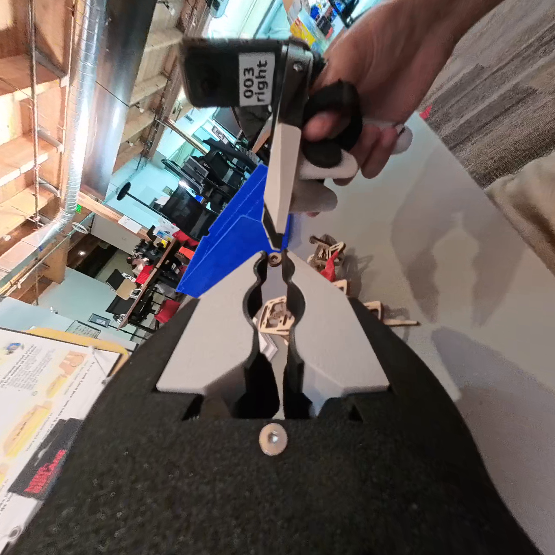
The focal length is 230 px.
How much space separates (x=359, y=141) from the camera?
183mm

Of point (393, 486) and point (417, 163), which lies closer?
point (393, 486)

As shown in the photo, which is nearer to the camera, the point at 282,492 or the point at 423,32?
the point at 282,492

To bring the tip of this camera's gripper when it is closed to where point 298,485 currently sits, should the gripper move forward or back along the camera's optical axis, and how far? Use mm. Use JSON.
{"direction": "back", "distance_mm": 109}

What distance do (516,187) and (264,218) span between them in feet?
0.66

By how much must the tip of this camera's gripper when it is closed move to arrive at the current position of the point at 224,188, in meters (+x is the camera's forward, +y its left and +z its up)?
(3.349, 0.793, 1.327)

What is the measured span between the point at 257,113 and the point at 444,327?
217.1 centimetres

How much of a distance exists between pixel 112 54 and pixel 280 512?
16.687 ft

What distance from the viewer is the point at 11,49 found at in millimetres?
2877

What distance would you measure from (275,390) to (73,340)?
1.565ft

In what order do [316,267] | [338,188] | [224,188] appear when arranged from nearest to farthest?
1. [316,267]
2. [338,188]
3. [224,188]

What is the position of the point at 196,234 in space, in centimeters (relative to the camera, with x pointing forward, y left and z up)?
(273.6, 94.6, 50.4)

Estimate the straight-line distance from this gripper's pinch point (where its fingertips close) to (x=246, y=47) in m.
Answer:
0.17

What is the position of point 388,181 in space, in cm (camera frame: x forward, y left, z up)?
(28.7, -13.7, 11.8)

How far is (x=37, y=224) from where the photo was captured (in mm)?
4817

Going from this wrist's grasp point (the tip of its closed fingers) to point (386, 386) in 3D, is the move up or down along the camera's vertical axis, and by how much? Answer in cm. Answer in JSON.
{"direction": "down", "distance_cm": 4.4}

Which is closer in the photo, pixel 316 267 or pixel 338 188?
pixel 316 267

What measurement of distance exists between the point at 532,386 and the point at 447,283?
7.5cm

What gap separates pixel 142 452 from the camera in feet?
0.16

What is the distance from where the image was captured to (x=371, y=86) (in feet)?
0.57

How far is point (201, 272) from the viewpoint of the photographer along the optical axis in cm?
48.0

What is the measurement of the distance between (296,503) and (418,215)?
0.809ft

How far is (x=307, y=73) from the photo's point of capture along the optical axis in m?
0.15

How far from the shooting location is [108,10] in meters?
2.92

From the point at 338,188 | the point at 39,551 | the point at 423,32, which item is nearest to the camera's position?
the point at 39,551

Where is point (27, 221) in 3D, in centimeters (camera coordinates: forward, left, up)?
(471.6, 506.7, 112.7)

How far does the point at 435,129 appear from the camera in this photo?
4.183ft
